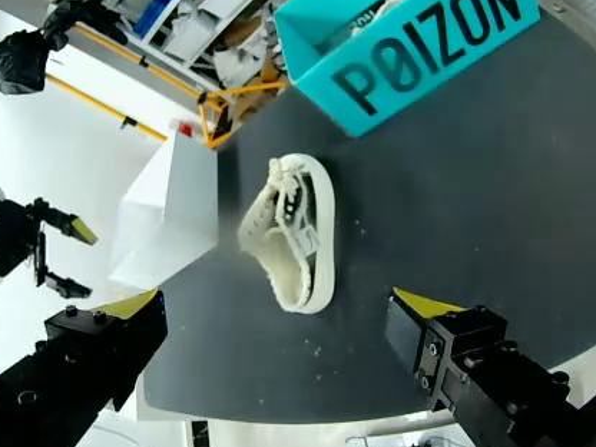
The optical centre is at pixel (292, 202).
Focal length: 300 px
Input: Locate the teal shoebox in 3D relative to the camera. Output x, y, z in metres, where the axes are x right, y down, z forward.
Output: (0.114, -0.169, 0.362)
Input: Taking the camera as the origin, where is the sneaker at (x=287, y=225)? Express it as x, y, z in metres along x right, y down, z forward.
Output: (0.012, 0.047, 0.398)
